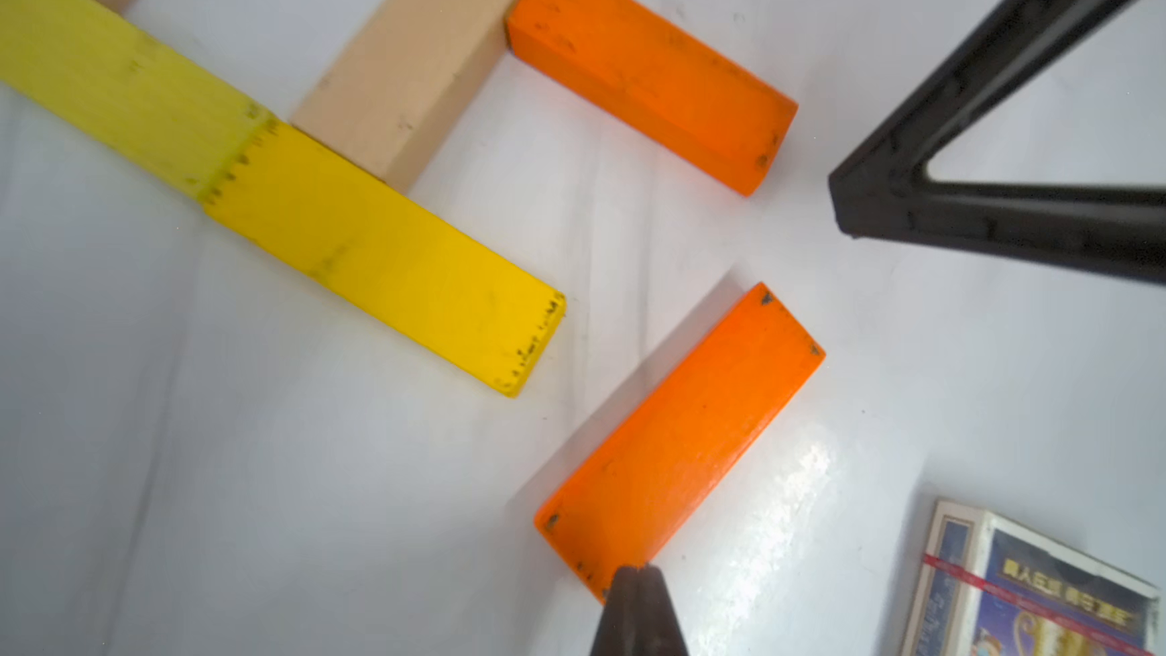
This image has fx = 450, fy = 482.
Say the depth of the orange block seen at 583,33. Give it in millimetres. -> Somewhere near 134 mm.
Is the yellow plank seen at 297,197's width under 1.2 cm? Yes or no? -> No
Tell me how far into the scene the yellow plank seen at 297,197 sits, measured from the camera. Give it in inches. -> It's 4.5 in away.
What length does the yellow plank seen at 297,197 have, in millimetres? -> My estimate is 89 mm.
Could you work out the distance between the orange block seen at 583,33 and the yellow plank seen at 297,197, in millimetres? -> About 90 mm.
